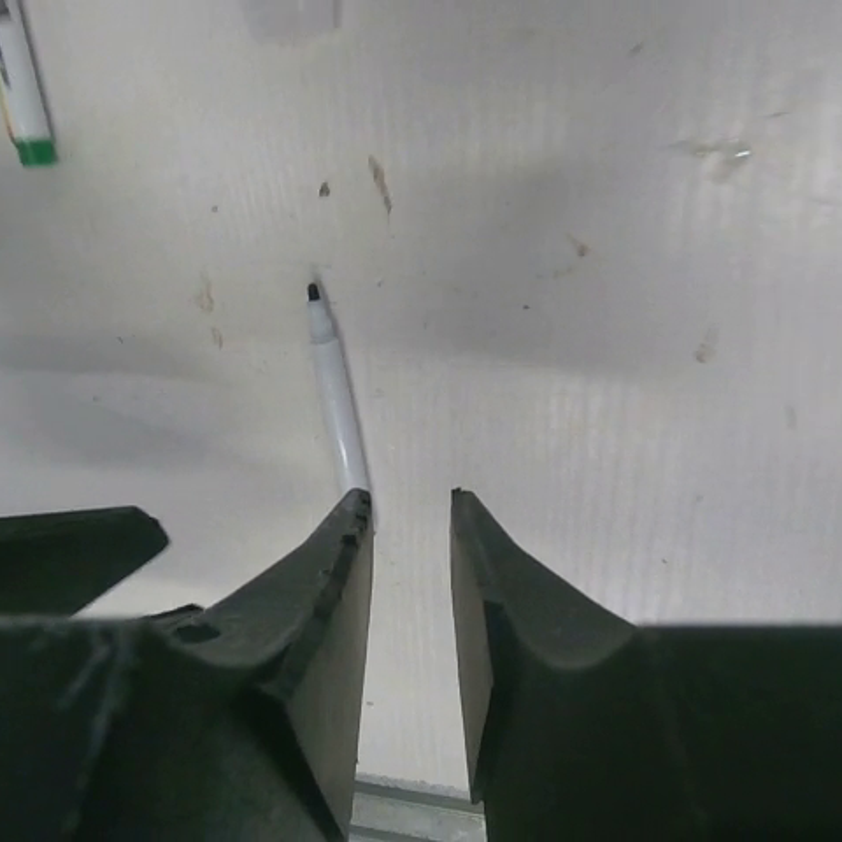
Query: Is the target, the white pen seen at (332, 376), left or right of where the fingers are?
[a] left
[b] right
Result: a
